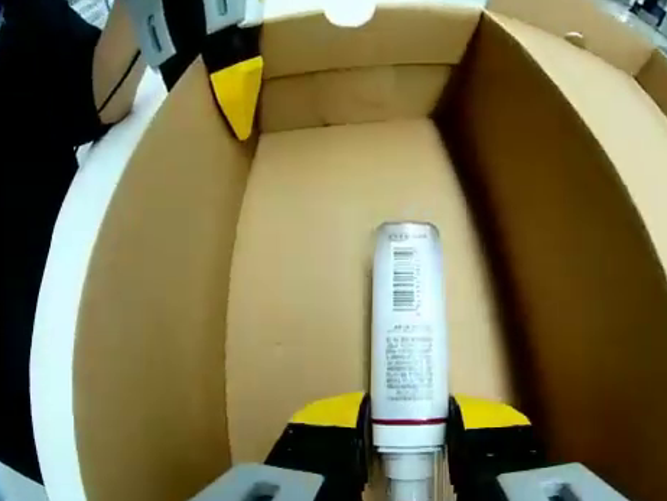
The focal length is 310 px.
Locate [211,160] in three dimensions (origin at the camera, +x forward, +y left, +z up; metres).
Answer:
(0.143, 0.064, 0.045)

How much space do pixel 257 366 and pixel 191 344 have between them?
0.120ft

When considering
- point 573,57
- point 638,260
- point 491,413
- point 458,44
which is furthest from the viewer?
point 458,44

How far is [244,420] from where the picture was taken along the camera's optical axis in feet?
0.405

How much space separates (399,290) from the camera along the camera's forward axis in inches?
4.33

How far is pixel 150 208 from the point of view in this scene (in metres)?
0.097

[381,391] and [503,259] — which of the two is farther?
[503,259]

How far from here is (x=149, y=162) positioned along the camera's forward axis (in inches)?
3.77

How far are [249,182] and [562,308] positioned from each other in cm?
18.5

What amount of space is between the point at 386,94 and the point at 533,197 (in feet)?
0.391

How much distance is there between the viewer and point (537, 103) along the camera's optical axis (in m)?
0.095

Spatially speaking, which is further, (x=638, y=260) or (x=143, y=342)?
(x=143, y=342)

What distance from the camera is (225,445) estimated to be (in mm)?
114

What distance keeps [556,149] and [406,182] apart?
93 millimetres

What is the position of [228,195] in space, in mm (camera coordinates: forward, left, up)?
(163, 60, 31)

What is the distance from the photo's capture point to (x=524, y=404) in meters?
0.106

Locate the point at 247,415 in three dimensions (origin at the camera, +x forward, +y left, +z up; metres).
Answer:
(0.125, 0.044, -0.075)

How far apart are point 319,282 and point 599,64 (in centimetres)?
22.5

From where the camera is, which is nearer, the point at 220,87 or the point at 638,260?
the point at 638,260

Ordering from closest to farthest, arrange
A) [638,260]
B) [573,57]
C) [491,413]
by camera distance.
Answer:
[638,260] → [491,413] → [573,57]

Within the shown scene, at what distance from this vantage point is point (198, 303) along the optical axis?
0.123m

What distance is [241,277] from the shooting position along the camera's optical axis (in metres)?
0.158

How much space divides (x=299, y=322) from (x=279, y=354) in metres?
0.018
